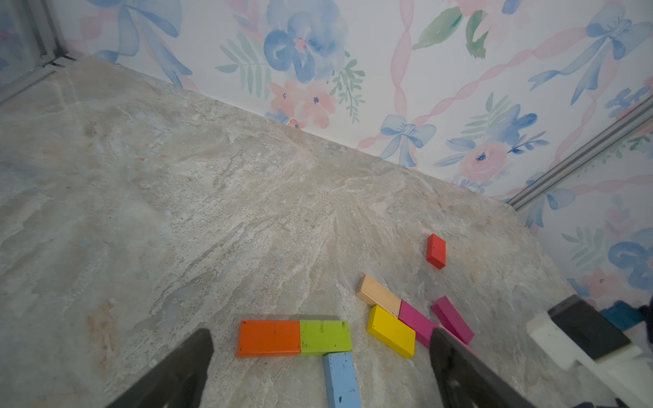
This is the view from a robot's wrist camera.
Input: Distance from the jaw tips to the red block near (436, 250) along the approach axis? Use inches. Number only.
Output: 10.6
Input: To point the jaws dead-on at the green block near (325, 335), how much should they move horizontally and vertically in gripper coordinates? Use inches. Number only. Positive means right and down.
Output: [0.1, 5.4]
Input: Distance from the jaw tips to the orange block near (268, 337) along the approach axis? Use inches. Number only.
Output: 3.2
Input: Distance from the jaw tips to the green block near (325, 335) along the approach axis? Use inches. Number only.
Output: 3.9
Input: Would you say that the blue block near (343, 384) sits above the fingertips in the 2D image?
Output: No
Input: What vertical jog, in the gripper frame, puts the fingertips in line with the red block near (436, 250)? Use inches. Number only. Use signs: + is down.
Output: 6.3
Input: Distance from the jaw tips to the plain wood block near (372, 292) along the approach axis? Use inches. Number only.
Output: 6.2
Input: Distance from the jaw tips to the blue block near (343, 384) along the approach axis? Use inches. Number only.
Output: 2.5
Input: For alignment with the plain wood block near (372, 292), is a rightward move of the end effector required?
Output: Yes
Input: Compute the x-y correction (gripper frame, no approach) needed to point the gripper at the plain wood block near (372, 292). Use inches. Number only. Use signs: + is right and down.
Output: [2.6, 5.6]
